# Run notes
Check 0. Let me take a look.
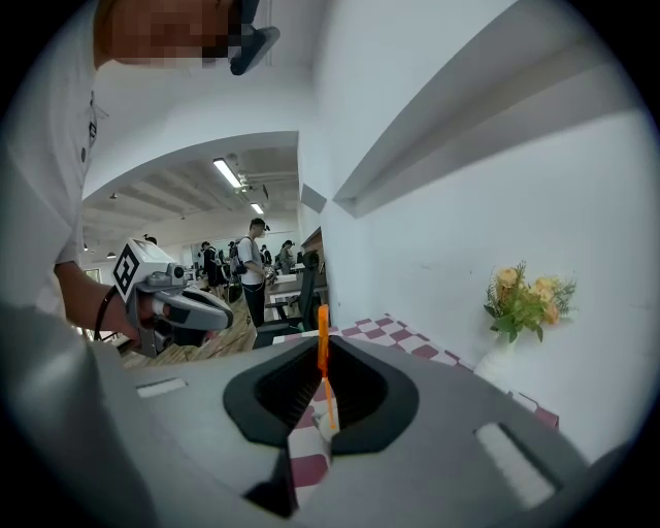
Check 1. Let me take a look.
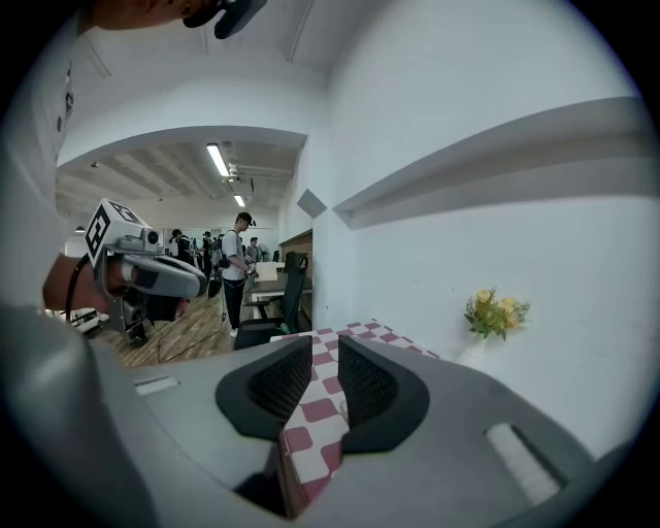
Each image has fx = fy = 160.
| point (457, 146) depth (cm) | 31 |
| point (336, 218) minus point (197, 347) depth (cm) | -35 |
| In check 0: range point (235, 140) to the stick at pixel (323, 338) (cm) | 160 |
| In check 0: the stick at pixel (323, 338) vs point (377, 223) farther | point (377, 223) |
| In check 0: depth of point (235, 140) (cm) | 99 |
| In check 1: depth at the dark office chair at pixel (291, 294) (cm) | 135 |
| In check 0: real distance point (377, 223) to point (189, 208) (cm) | 693 |
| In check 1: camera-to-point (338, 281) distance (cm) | 115 |
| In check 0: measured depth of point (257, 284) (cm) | 193 |
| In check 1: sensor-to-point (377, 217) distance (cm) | 88 |
